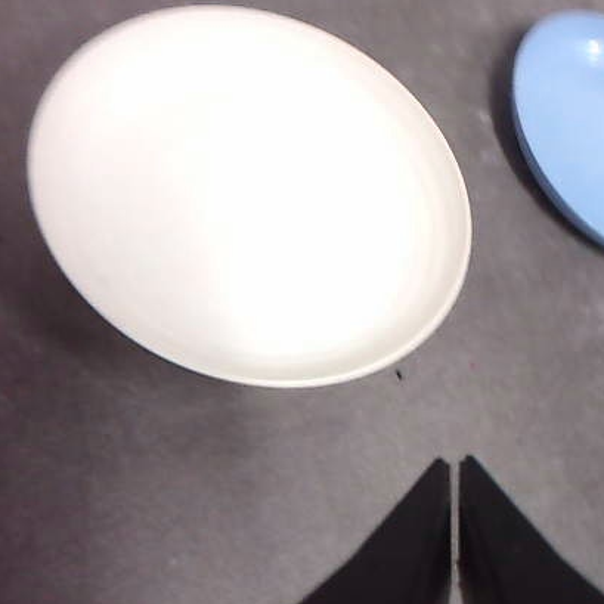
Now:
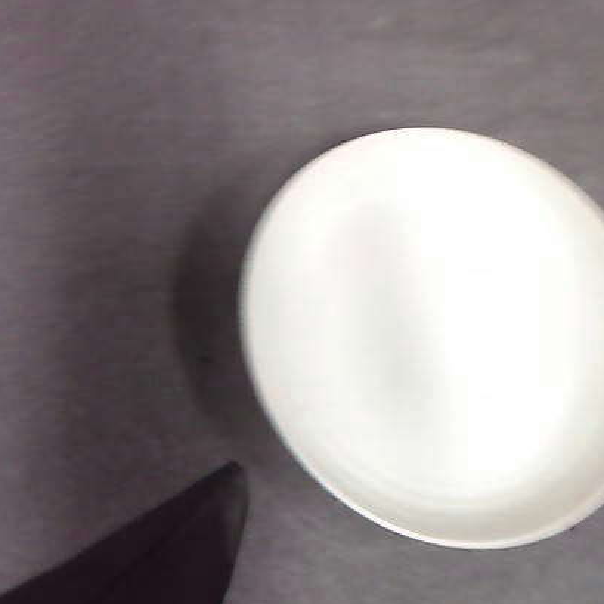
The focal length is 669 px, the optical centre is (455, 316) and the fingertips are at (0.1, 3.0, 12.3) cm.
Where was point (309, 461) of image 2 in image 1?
[105, 310]
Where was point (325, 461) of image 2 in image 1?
[124, 312]
